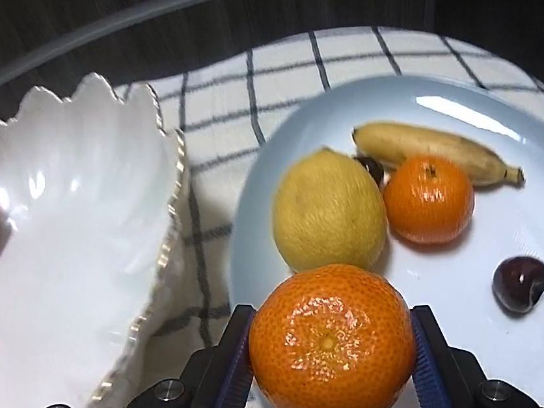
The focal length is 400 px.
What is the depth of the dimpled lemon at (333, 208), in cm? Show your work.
Real size ~ 5.1 cm
Edges: (272, 211), (383, 206)
Apparent size = sqrt((383 - 272)**2 + (211 - 206)**2) = 111 px
Distance from the camera = focal length * real size / apparent size = 400 * 5.1 / 111 = 18.4 cm
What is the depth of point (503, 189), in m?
0.23
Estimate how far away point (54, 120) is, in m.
0.25
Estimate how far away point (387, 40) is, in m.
0.35
